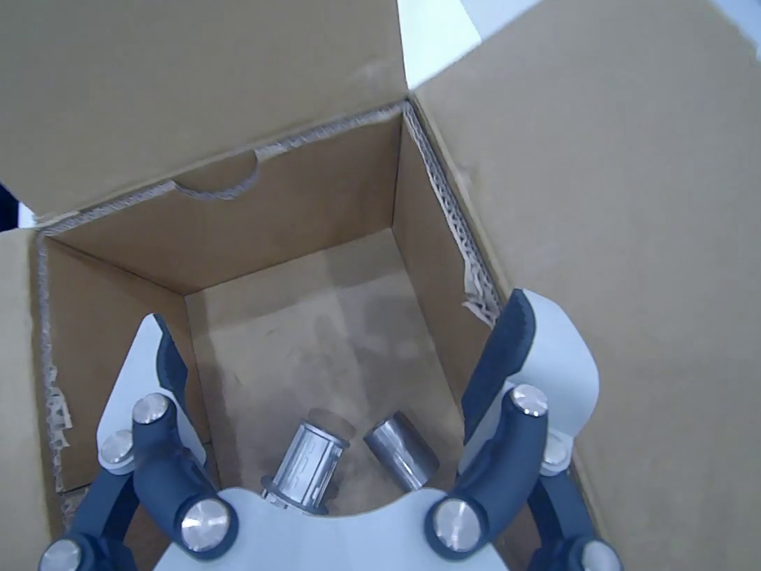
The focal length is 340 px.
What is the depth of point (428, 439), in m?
0.274
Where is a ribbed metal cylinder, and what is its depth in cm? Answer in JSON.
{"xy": [311, 464], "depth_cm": 23.8}
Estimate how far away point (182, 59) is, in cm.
14.8
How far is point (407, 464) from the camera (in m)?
0.247
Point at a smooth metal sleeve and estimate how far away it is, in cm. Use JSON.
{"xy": [399, 452], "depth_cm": 24.9}
